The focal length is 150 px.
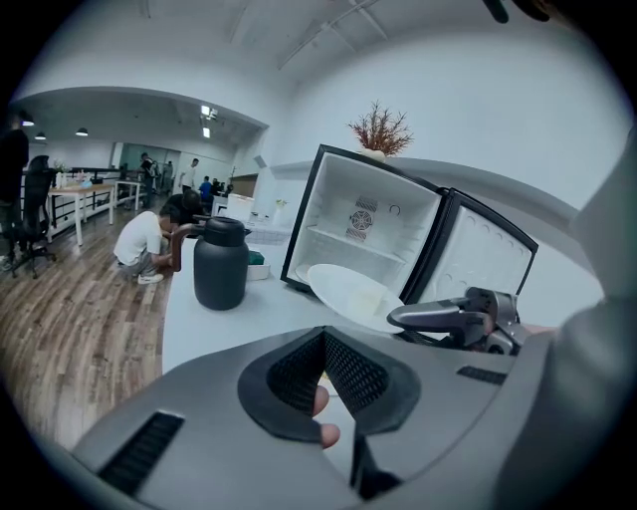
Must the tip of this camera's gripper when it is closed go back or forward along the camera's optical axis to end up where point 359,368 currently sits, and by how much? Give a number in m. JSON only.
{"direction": "back", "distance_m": 0.041}

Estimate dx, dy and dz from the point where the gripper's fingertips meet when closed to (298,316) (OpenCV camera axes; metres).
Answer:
(-0.073, 0.129, 0.308)

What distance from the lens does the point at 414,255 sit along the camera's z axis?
434 mm

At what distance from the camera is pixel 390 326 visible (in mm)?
155

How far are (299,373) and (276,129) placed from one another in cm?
289.7

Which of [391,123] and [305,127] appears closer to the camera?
[391,123]

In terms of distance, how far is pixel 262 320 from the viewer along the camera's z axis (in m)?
0.356

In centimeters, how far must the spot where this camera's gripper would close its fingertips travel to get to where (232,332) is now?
29.8

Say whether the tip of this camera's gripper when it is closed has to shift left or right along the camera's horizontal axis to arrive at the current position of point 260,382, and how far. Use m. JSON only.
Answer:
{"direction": "left", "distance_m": 0.033}

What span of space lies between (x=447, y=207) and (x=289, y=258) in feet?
1.675

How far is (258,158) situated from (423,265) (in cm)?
272.2

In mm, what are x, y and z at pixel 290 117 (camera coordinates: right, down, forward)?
(-475, -2151, 1853)

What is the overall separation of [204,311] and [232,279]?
0.375 ft

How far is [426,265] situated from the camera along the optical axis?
387 millimetres

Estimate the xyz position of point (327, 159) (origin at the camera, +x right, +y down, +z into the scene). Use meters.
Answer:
(0.023, -0.292, 0.422)

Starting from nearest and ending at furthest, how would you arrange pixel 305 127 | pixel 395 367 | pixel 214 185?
pixel 395 367 < pixel 305 127 < pixel 214 185

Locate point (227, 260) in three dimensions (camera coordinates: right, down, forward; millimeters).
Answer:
(-202, 14, 296)

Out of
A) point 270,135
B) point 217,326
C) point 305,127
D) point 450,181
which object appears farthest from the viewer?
point 270,135

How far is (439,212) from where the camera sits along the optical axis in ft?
1.258

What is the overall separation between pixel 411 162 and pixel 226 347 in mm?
1097

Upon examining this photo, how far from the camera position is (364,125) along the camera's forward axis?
0.461 metres

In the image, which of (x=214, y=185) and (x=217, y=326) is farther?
(x=214, y=185)

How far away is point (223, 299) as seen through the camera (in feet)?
1.049

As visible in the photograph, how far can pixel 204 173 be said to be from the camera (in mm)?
4376

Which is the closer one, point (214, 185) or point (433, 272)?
point (433, 272)

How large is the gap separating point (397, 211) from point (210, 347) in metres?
0.753

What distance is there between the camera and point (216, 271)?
288 mm
